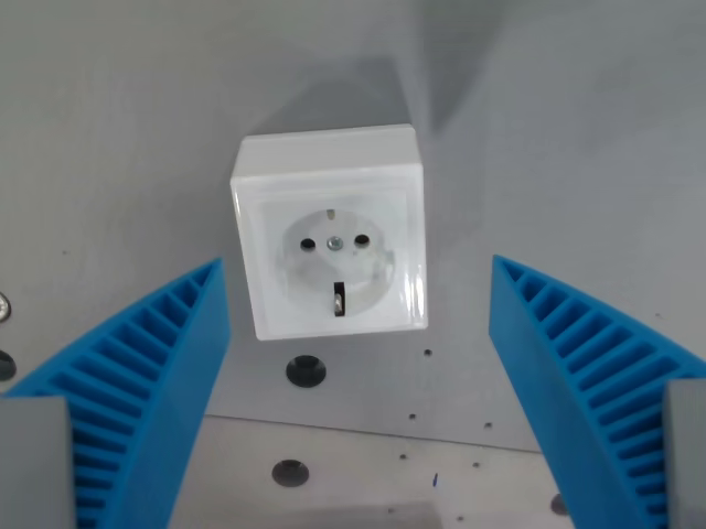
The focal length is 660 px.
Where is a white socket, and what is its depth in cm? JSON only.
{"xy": [329, 187], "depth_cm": 21.1}
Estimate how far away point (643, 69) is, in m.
0.240
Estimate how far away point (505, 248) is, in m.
0.272
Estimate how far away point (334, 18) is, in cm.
23.1
